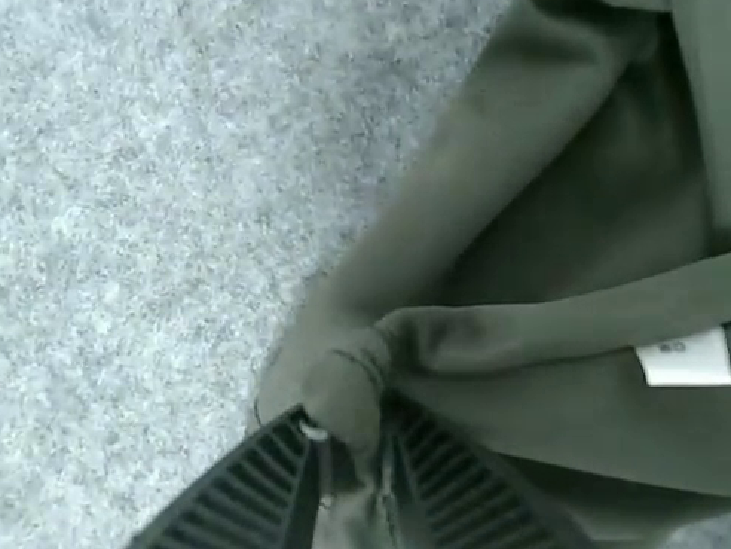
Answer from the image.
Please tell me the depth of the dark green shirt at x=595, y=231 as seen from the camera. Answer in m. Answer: 0.142
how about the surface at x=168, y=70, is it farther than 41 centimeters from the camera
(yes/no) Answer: no
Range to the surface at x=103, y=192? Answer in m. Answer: 0.172
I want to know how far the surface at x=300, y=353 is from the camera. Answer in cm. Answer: 15.2
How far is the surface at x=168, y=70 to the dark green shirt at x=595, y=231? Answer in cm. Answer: 10.6
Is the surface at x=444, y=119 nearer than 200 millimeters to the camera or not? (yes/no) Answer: yes
